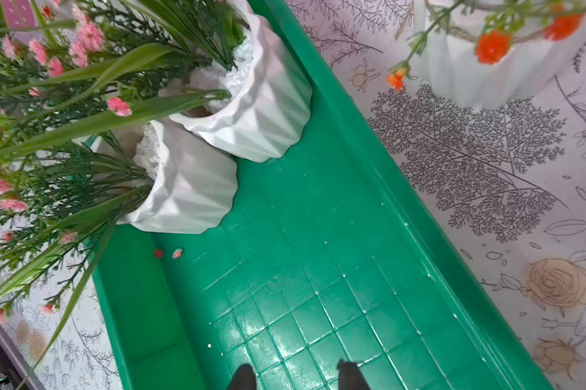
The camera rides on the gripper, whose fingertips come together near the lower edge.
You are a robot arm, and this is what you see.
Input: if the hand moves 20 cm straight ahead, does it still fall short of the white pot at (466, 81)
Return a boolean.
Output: False
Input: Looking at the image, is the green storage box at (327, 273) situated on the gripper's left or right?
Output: right
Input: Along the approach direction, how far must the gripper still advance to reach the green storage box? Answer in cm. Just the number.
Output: 12.6
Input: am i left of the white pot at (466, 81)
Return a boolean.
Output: True
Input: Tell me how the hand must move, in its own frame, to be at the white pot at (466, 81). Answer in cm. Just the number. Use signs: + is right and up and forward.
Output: 9.7, 7.5, 12.3
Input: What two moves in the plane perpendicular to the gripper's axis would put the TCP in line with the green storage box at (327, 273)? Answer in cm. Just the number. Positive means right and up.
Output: 2.4, -5.4
